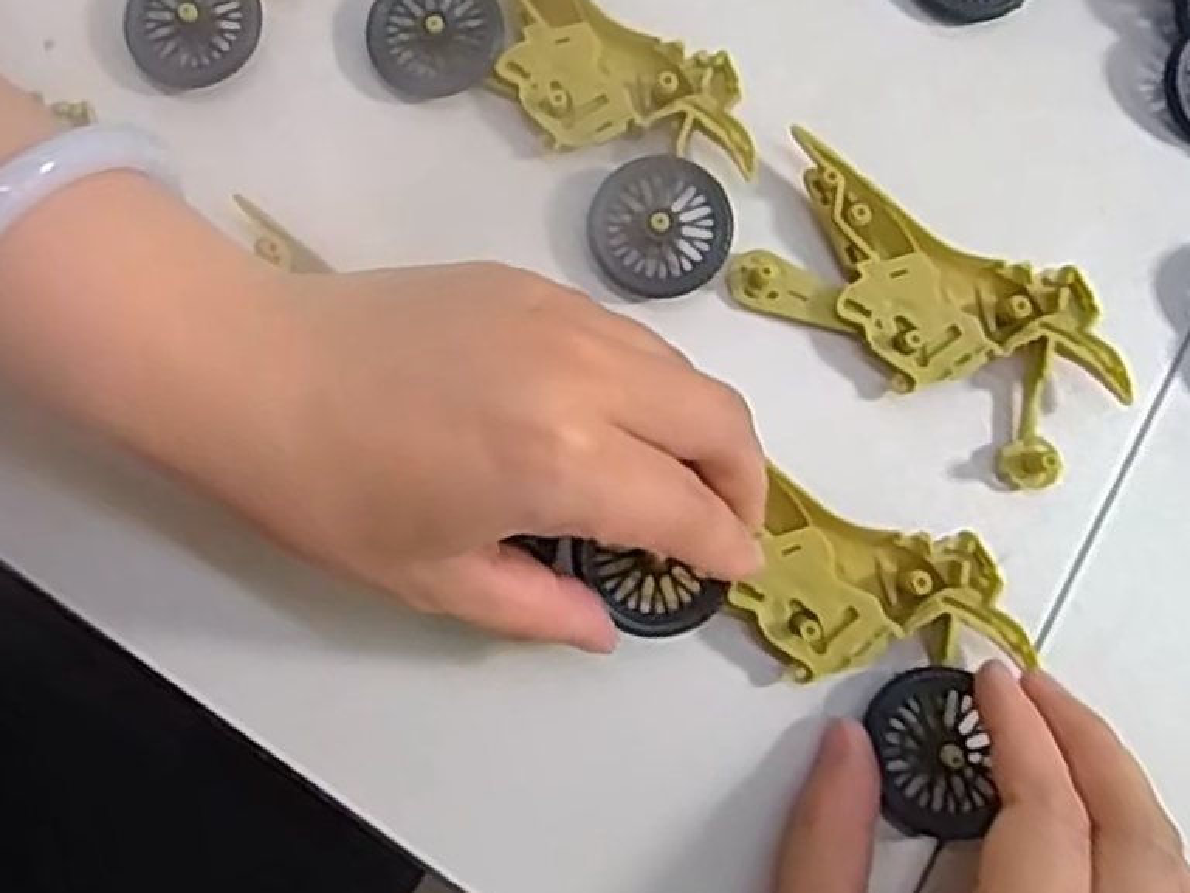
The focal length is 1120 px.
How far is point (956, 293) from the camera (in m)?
0.29
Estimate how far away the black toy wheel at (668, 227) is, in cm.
30.4
